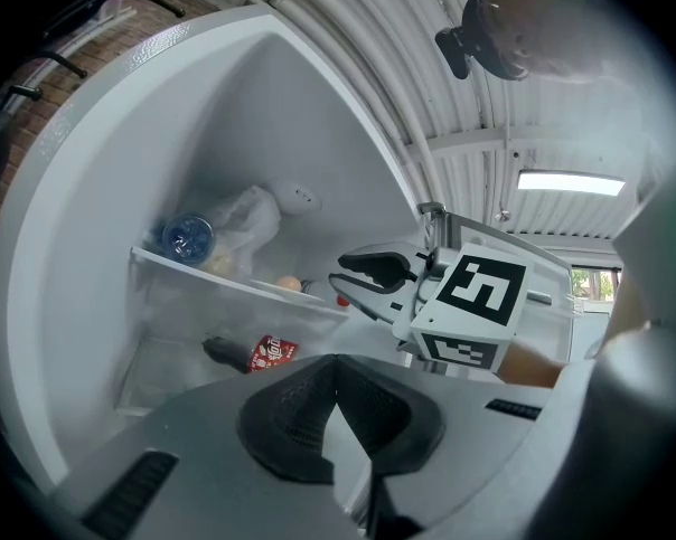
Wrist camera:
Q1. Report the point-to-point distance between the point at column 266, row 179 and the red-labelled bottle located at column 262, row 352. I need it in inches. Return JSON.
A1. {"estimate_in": 13.8}

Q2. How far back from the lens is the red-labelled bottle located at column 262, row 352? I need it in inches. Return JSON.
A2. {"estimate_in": 12.0}

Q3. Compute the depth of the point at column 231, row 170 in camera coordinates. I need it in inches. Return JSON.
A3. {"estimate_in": 11.1}

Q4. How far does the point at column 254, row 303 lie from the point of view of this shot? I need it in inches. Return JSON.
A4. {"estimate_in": 19.1}

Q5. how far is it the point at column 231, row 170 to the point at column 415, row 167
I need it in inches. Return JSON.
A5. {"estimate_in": 63.2}

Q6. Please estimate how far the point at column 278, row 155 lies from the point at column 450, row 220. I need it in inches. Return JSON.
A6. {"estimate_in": 14.4}

